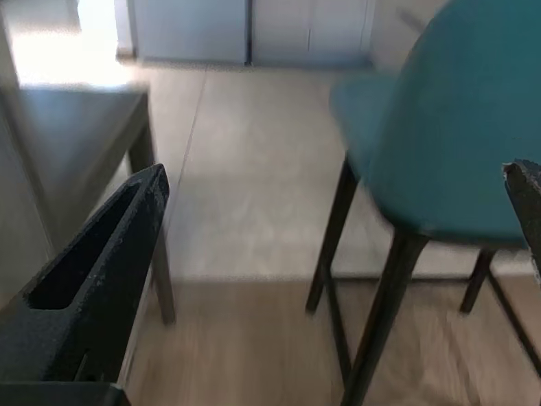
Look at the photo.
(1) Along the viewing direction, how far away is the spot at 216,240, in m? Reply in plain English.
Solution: Roughly 1.31 meters.
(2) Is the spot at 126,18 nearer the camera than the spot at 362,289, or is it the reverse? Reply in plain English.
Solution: The spot at 362,289 is closer.
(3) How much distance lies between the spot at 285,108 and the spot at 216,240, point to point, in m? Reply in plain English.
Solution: It's about 1.02 meters.
